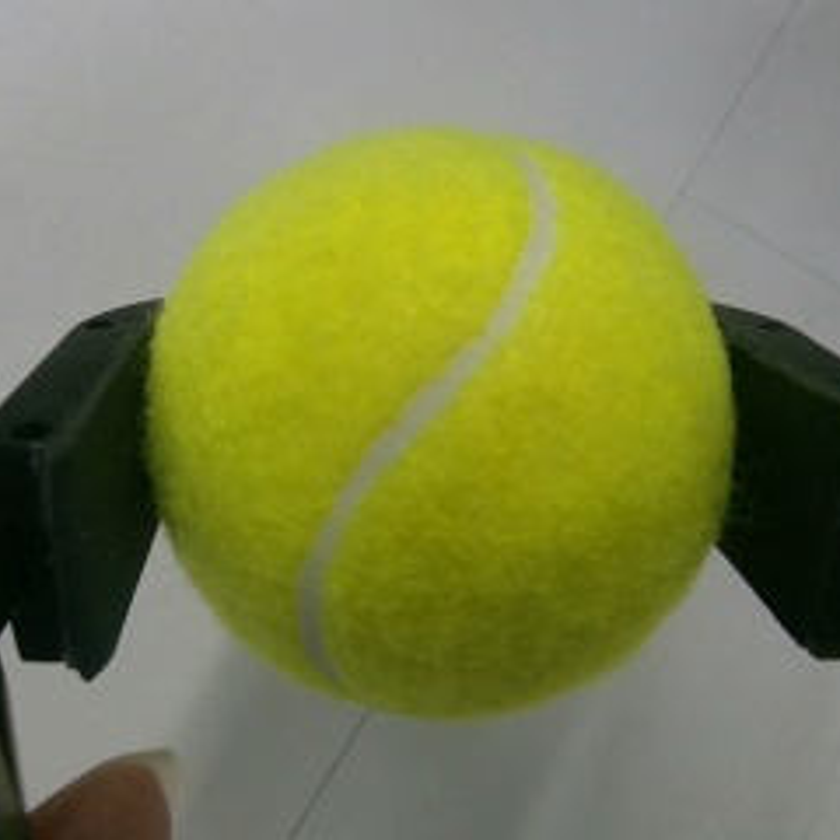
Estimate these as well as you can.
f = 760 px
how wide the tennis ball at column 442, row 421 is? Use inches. 2.6
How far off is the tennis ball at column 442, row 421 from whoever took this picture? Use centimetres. 7.3
